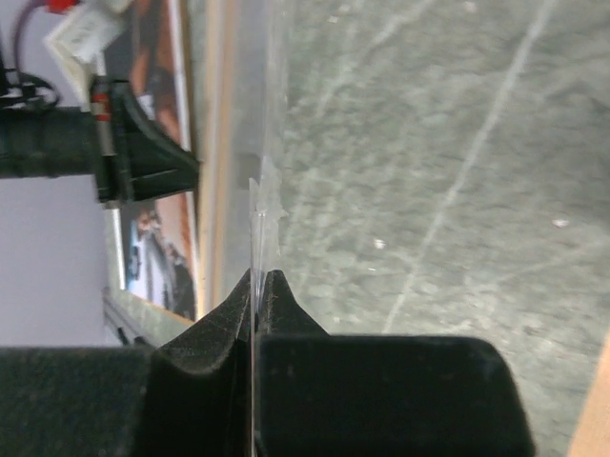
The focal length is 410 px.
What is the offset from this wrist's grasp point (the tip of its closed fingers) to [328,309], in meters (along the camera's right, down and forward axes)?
(0.030, 0.040, 0.146)

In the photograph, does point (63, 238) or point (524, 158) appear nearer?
point (524, 158)

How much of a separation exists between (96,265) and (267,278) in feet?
2.403

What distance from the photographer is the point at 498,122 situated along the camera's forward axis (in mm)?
194

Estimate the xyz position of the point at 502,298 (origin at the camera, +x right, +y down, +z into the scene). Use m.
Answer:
(0.094, 0.033, 0.201)

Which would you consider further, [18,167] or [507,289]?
[18,167]

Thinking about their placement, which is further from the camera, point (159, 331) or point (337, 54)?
point (159, 331)

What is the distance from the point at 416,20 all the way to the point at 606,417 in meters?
0.202

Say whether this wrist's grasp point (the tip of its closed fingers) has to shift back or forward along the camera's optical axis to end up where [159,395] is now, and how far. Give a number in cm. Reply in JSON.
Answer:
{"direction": "back", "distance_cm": 11.4}

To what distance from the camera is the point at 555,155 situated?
0.585 feet

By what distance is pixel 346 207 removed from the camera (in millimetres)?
272

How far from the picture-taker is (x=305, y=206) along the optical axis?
0.994 feet

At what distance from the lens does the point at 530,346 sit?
19.4 centimetres

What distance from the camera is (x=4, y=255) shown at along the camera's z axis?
0.650 metres

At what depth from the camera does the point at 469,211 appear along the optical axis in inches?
8.24

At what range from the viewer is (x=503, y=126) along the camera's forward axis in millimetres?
193

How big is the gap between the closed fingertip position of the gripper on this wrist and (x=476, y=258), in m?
0.116

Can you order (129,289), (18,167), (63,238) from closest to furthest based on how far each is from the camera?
1. (18,167)
2. (129,289)
3. (63,238)

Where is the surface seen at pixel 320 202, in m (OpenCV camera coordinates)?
(0.010, -0.018, 0.289)

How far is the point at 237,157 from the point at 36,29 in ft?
1.670

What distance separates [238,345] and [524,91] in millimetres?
172

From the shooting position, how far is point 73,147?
0.307m

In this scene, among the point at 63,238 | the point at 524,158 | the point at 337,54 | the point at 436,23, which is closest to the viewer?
the point at 524,158

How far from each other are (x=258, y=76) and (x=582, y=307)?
0.272 metres

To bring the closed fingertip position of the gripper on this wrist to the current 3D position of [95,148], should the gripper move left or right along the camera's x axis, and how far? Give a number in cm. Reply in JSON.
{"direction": "left", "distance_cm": 14.7}

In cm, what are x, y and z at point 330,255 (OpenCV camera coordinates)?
(1.7, 1.9, 28.8)

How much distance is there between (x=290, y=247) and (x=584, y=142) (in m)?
0.201
